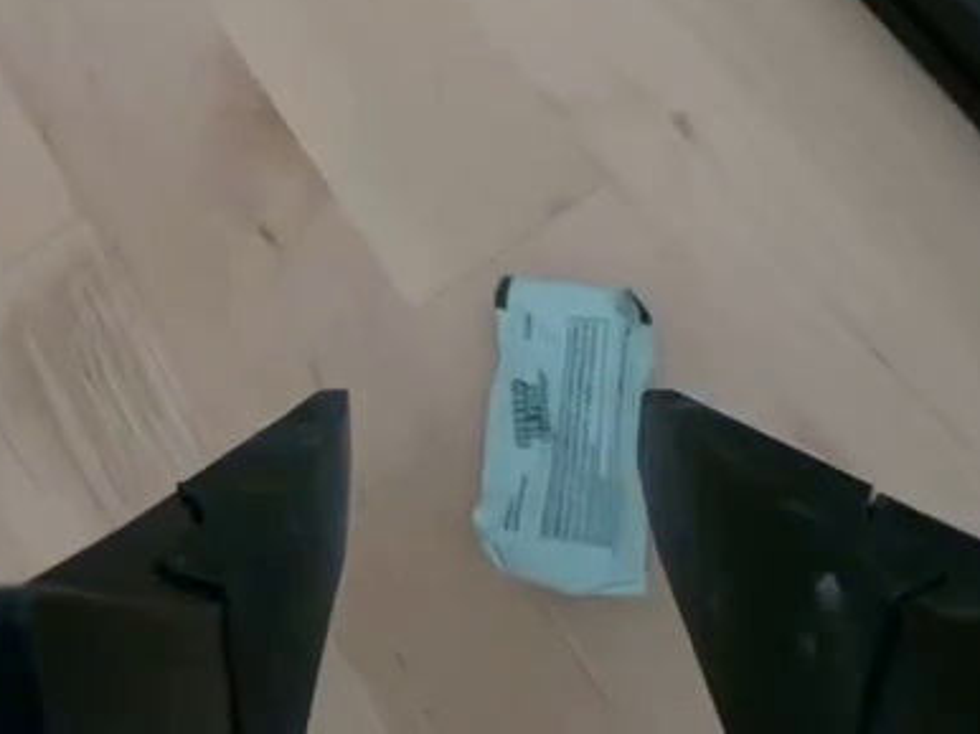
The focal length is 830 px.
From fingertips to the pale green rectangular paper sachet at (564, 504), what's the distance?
It measures 5.3 centimeters.

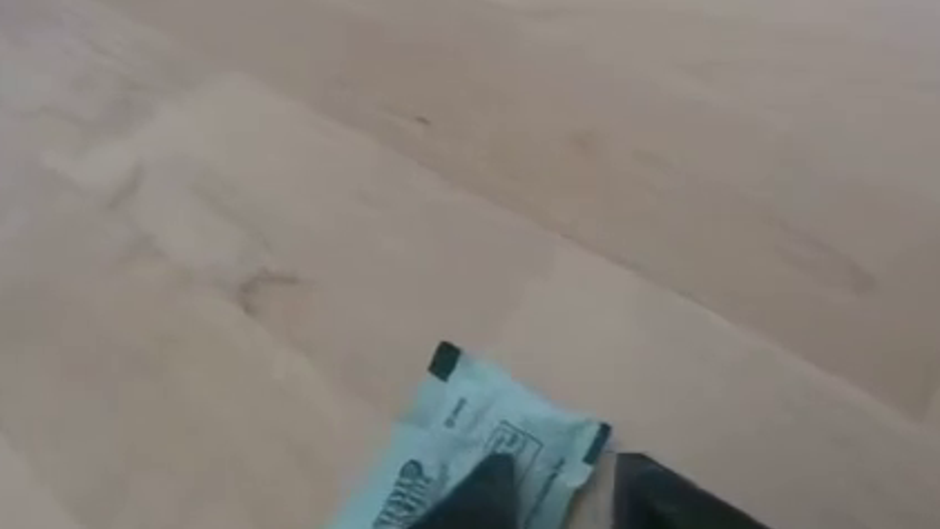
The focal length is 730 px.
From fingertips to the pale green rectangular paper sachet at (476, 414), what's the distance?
It measures 1.8 centimeters.

